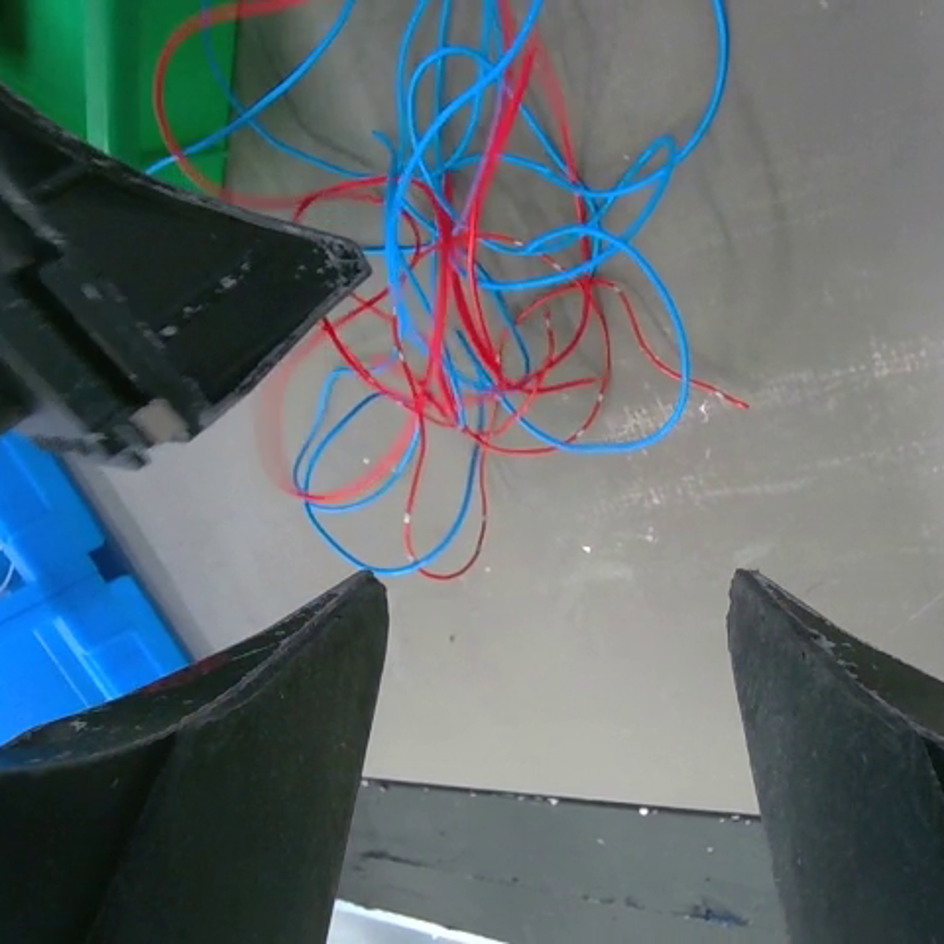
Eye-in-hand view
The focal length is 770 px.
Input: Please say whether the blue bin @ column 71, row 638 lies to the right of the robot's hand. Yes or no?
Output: No.
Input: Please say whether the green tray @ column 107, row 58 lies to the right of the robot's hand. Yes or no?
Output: No.
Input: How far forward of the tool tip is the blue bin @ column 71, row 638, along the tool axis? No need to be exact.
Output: 14cm.
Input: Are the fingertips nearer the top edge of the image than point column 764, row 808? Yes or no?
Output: Yes.
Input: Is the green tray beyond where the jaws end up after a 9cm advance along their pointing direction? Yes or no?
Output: Yes.
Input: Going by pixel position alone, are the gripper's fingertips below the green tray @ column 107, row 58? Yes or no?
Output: Yes.
